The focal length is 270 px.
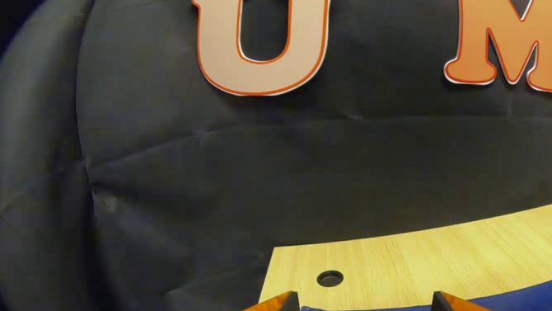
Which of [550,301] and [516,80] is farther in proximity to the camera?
[516,80]

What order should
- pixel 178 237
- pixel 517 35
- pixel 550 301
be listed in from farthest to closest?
pixel 178 237
pixel 517 35
pixel 550 301

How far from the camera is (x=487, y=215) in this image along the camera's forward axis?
506 mm

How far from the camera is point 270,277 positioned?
527 millimetres

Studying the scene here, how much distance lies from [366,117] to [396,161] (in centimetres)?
12.5

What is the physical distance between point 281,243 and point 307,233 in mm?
79

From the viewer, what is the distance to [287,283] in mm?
497

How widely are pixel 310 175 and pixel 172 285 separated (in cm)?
49.0

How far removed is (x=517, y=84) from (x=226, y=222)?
0.74m

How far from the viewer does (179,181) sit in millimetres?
553

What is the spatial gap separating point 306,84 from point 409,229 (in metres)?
0.46

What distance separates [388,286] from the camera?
0.41m

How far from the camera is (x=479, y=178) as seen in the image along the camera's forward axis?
18.52 inches

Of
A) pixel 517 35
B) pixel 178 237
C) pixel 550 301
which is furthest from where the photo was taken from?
pixel 178 237

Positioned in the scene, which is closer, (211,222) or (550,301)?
(550,301)

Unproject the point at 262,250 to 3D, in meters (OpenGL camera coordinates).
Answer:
(-0.046, -0.266, -0.631)

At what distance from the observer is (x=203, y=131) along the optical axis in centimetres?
52.7

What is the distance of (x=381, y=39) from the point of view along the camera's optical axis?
0.40 meters

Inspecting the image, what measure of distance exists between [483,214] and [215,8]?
829 millimetres

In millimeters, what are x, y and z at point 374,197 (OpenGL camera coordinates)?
(213, -104, -539)

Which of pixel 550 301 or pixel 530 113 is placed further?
pixel 530 113

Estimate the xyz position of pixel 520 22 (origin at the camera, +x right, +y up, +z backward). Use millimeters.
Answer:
(447, 347, -299)

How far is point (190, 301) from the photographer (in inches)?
23.49
